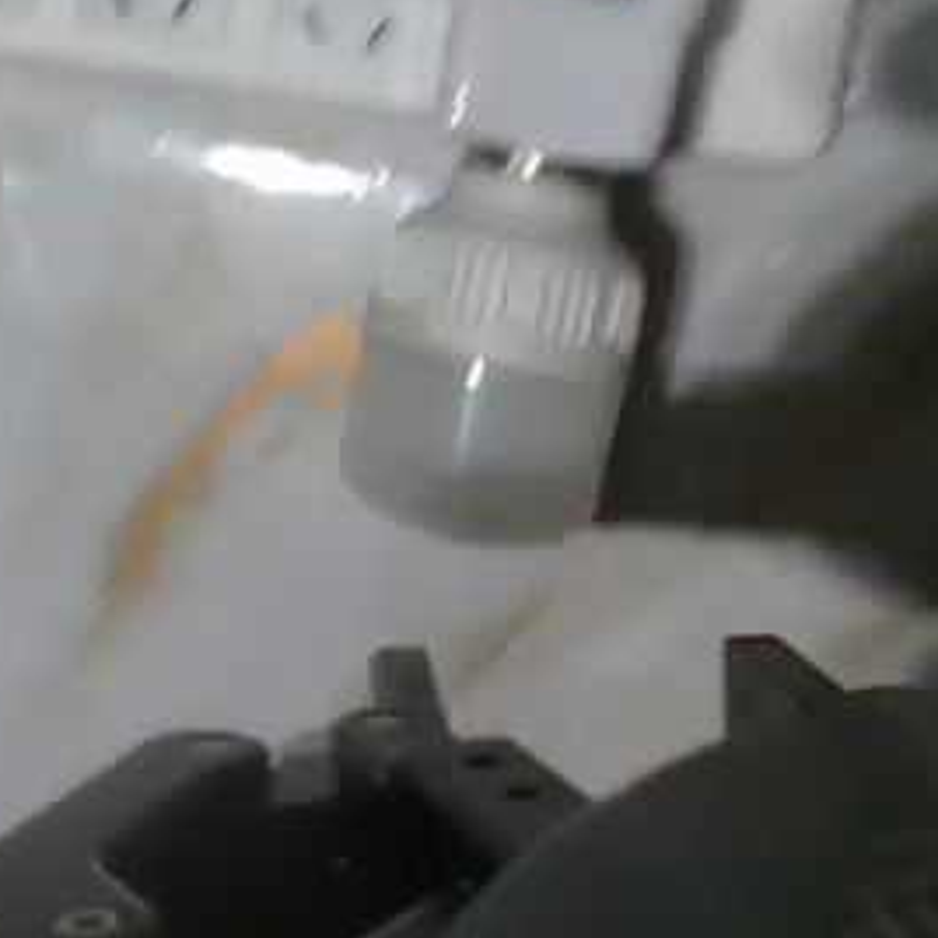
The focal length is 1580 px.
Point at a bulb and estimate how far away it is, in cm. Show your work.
Position in the image: (505, 306)
Opposite edges: (452, 532), (542, 172)
Apparent size = sqrt((542 - 452)**2 + (532 - 172)**2) = 371 px
Actual size ~ 6.5 cm
Depth = focal length * actual size / apparent size = 1580 * 6.5 / 371 = 27.7 cm
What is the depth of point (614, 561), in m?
0.36
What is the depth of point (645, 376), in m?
0.36
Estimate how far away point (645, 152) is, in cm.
26.7
